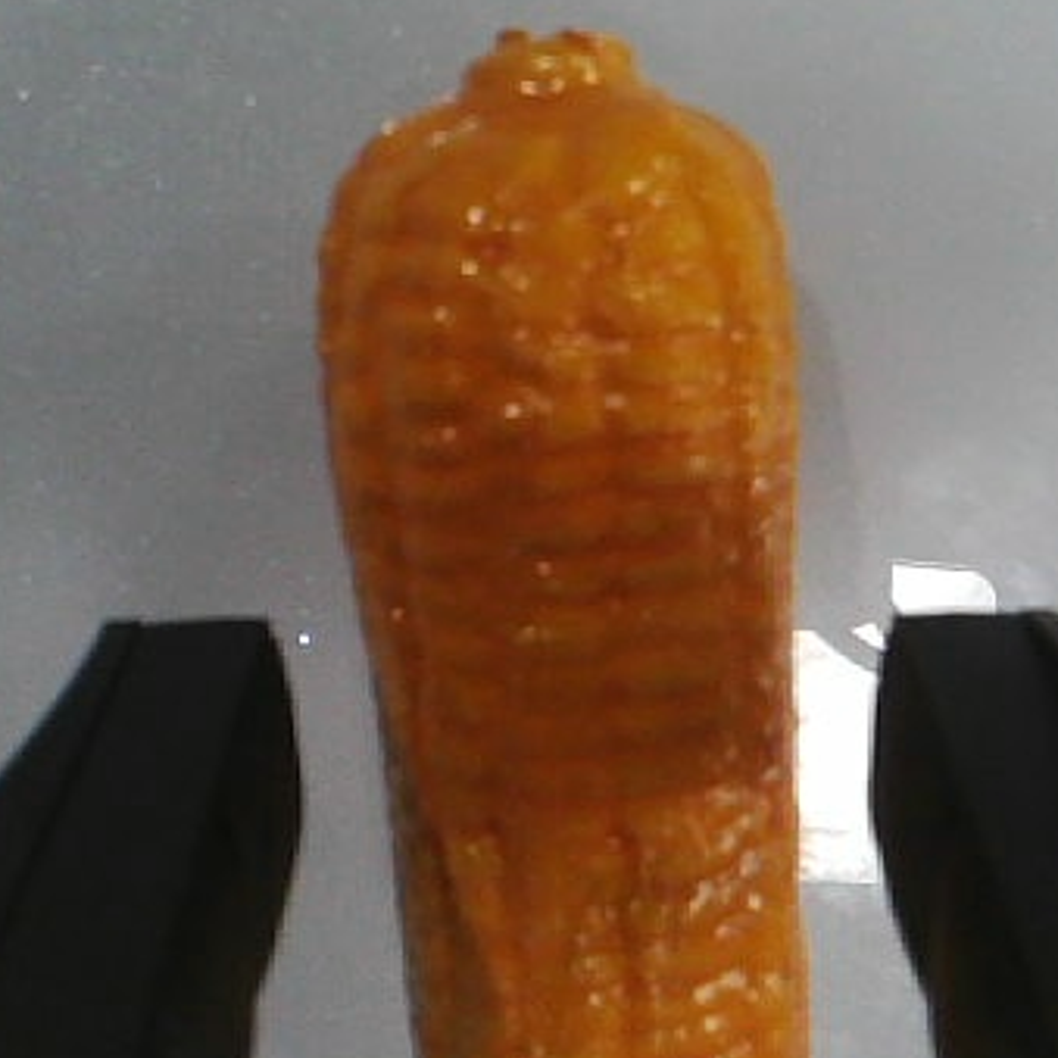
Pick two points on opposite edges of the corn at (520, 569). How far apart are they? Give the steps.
Actual span: about 3.7 cm
Edges: (353, 573), (786, 565)
Span in the image = sqrt((786 - 353)^2 + (573 - 565)^2) = 433 px
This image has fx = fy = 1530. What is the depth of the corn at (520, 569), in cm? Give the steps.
Distance = focal length * actual span / span in the image = 1530 * 3.7 / 433 = 13.1 cm
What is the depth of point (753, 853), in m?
0.129
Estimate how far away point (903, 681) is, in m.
0.108
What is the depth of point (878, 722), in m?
0.117
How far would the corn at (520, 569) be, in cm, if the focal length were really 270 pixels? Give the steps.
Distance = focal length * actual span / span in the image = 270 * 3.7 / 433 = 2.3 cm
